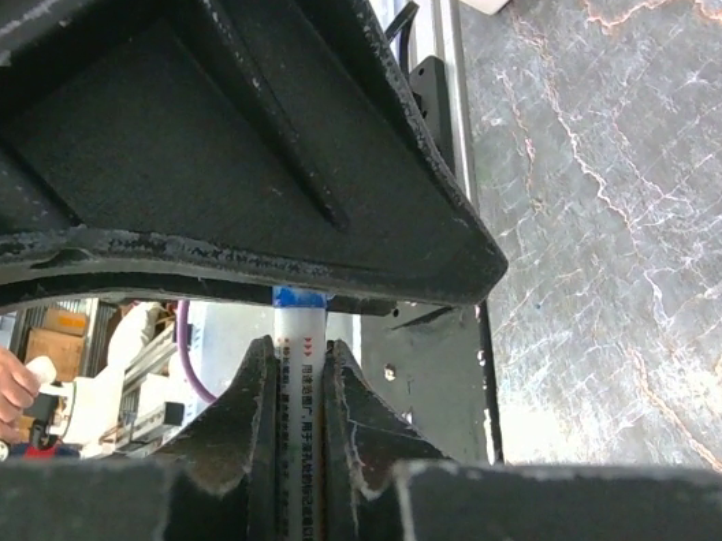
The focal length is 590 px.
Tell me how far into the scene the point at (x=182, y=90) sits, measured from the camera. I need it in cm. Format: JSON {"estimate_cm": 9.2}
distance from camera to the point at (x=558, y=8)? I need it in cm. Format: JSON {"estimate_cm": 36.2}
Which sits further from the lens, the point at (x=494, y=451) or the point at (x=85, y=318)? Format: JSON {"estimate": "point at (x=85, y=318)"}
